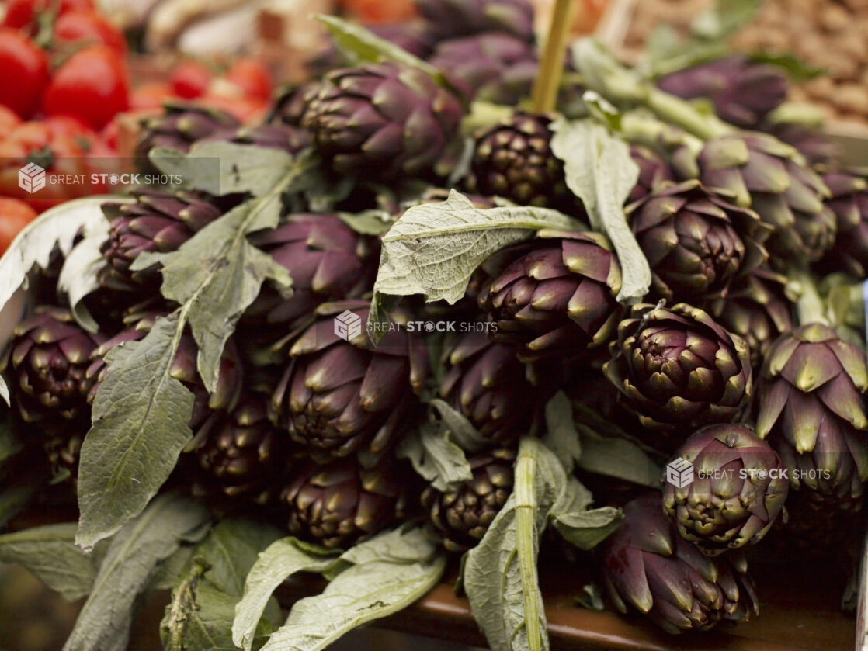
which farther the green artichoke leaf at pixel <227, 268> or the red tomato at pixel <89, 87> ... the red tomato
nearer to lens (the artichoke stem at pixel <685, 116> / the artichoke with green tips at pixel <350, 387>) ... the artichoke with green tips
the artichoke stem at pixel <685, 116> width (real) ... 16 mm
width across the artichoke with green tips at pixel <350, 387> ... 74 mm
deeper of the serrated leaf at pixel <132, 432> and the green stalk at pixel <640, 91> ... the green stalk
the green stalk at pixel <640, 91> width estimate ... 20 mm
the red tomato at pixel <89, 87> span across ... 58 mm
